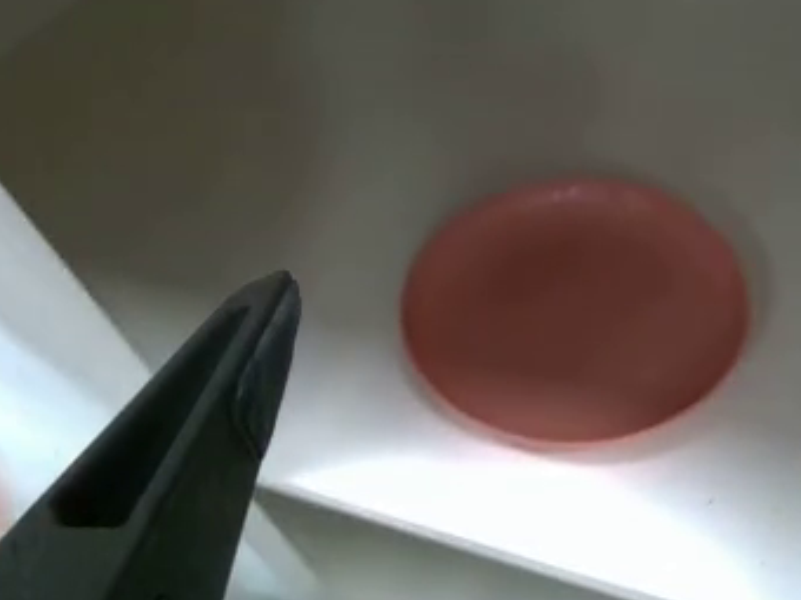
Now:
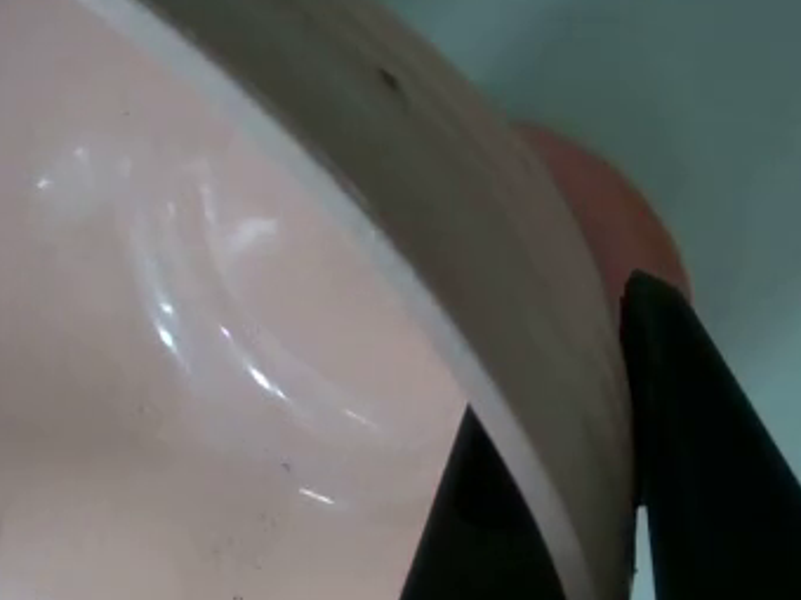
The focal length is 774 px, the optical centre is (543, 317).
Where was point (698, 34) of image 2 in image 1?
[757, 137]
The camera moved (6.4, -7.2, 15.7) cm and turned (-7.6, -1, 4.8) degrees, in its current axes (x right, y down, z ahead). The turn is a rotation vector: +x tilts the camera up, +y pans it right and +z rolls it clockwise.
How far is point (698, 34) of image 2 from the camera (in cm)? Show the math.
In image 1: (757, 137)
Lens distortion: small
Without the rotation = (757, 137) rotated by (7.6, 1, -4.8) degrees = (760, 4)
Disparity in x = 760 − 698 = 62 px
Pixels from centre = 760 − 543 = 217 px
Depth = (focal length × move right − pixels from centre × move ahead) / disparity = (774 × 6.4 − 217 × 15.7) / 62 = (4953.6 − 3406.9) / 62 = 1546.7 / 62 = 24.9 cm
